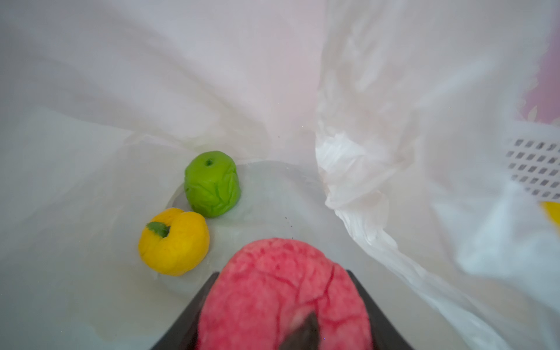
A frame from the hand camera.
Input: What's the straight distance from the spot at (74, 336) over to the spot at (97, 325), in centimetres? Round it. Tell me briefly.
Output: Roughly 2 cm.
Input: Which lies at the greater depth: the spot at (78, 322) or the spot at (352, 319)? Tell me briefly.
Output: The spot at (78, 322).
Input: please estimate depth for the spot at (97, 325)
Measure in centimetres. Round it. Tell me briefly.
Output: About 20 cm from the camera.
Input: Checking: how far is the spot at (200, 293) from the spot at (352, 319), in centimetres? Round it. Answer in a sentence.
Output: I get 6 cm.
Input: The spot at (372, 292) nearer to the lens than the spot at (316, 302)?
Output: no
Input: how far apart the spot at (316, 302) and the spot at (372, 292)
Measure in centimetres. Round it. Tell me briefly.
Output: Roughly 19 cm in a straight line.
